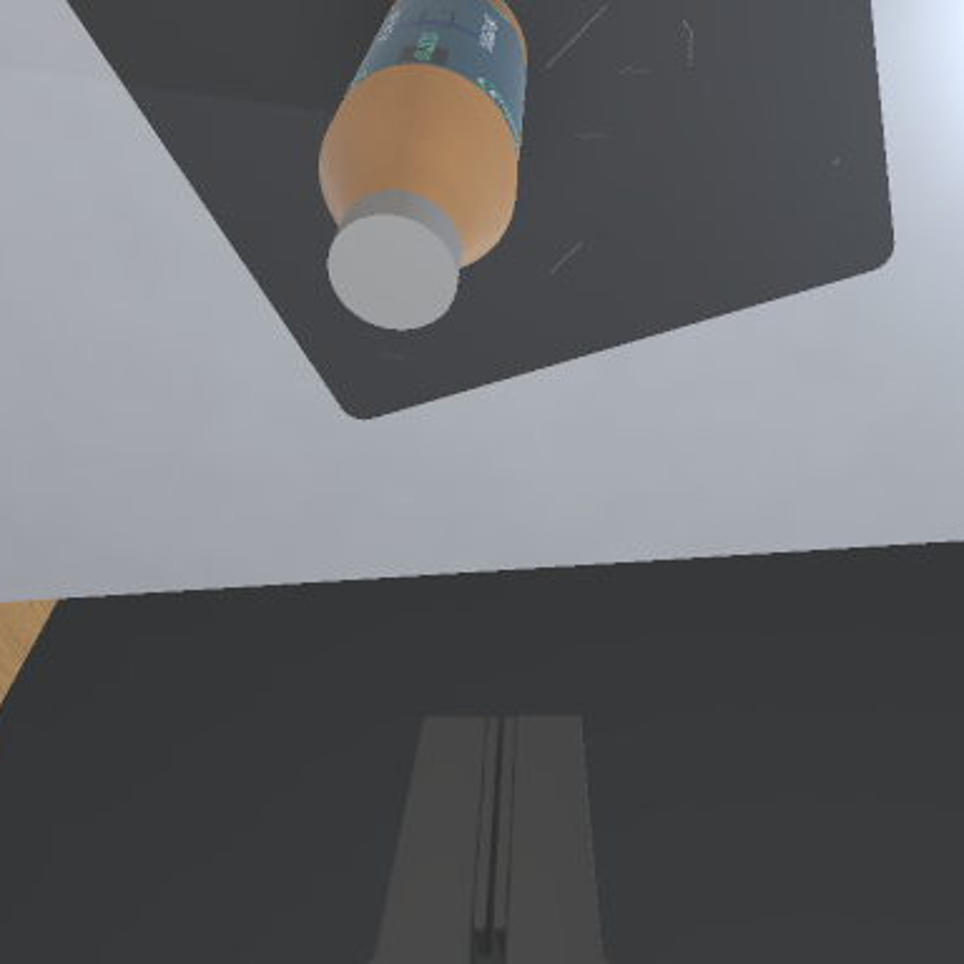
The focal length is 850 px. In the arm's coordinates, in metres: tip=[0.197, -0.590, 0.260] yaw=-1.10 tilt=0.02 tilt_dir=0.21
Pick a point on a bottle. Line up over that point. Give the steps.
Bottle: pixel (425, 156)
Going straight down, the gripper lands at: (538, 78)
Gap right in the picture ≈ -0.024 m
Gap up in the picture ≈ 0.023 m, after correcting for the viewing angle (in raw pixels, the point is below the landing spot)
Picture right, in the arm's axes = (cos(yaw), sin(yaw)) = (cos(-1.10), sin(-1.10)) = (0.454, -0.891)
Picture up, in the arm's axes = (-sin(yaw), cos(yaw)) = (0.891, 0.454)
Move = gap right × picture right + gap up × picture up = -0.024 × (0.454, -0.891) + 0.023 × (0.891, 0.454) = (0.010, 0.032) m
Target = tip + move = (0.197, -0.590) + (0.010, 0.032) = (0.207, -0.558) m
Distance to move = √(0.010² + 0.032²) = 0.034 m
Lined up already (within 0.02 m)? 0.034 ≥ 0.02, so no
